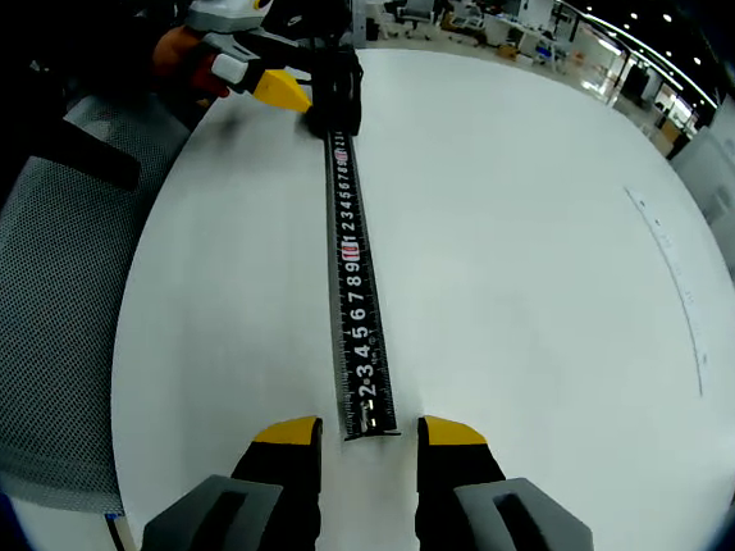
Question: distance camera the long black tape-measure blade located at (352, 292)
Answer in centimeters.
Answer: approx. 14.7 centimeters

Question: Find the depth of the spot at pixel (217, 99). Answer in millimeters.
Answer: approx. 322 millimeters

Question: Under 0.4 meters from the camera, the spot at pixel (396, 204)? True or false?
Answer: true

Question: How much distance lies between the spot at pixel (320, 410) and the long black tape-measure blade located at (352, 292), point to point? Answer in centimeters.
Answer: approx. 6.6 centimeters

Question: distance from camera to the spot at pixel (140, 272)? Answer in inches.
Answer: approx. 6.7 inches

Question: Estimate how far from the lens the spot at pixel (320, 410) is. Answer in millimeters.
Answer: approx. 129 millimeters

